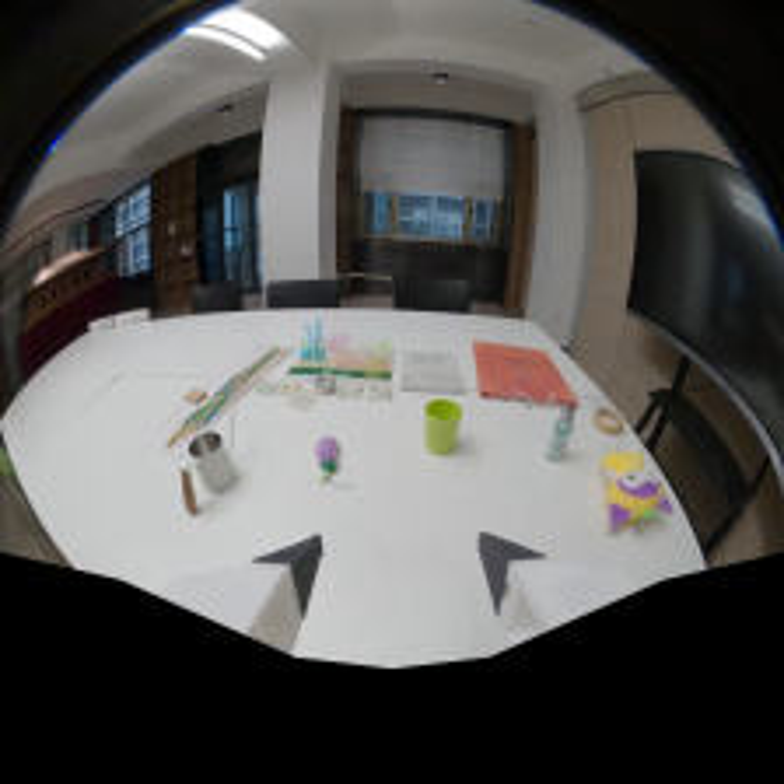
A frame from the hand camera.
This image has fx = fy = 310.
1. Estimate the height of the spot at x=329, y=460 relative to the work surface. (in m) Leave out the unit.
0.02
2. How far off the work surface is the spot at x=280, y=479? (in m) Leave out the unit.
0.00
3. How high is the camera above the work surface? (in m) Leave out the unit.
0.41
